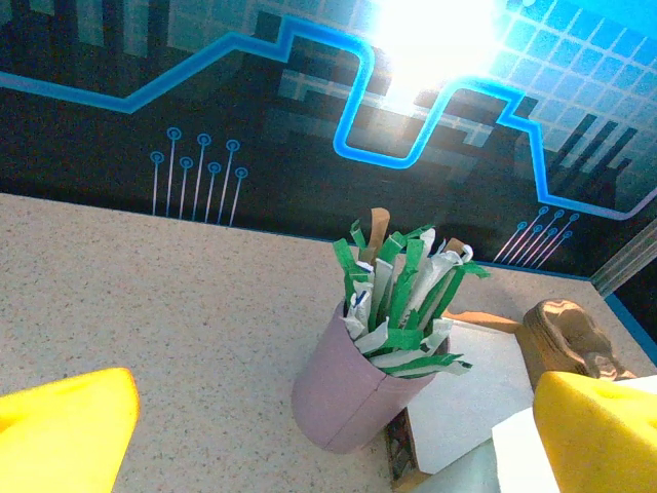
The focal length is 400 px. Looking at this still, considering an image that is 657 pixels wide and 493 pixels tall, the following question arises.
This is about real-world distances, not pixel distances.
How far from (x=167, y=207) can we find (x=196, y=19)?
26.1 centimetres

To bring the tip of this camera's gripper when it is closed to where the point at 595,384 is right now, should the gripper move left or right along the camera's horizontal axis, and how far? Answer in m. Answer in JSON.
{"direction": "right", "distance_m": 0.053}

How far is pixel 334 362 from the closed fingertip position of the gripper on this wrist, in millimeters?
254

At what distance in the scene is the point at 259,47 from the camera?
44.9cm

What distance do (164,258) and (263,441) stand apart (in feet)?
0.855

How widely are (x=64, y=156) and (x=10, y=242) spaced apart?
0.123 m

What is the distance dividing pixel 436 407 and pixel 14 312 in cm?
45.9

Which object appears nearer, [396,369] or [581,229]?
[396,369]

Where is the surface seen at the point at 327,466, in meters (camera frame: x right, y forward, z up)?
(0.000, 0.394, -0.219)

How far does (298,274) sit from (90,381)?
0.489 m

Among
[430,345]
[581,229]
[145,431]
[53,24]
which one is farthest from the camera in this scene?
[581,229]

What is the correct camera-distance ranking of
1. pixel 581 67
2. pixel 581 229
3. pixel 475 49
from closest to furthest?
1. pixel 475 49
2. pixel 581 67
3. pixel 581 229

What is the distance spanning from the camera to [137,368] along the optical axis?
403 mm

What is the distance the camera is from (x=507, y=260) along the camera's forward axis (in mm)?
779

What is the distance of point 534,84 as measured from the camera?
530 mm

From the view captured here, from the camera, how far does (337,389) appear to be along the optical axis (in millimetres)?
345

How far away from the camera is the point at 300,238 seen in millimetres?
627

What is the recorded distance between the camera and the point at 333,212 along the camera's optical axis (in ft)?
2.068

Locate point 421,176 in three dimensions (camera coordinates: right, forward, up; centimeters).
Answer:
(14.2, 60.9, 10.6)

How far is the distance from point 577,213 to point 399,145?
1.276 ft

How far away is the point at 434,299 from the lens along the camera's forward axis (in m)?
0.346

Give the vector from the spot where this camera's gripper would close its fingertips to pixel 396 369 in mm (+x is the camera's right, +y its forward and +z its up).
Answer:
(50, 207, -59)

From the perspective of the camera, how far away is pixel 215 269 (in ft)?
1.737

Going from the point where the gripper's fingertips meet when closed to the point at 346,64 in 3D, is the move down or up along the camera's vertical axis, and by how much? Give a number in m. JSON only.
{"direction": "up", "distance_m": 0.252}

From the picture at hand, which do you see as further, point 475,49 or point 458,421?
point 475,49

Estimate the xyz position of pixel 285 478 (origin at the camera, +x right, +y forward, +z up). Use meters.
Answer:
(-0.040, 0.374, -0.219)
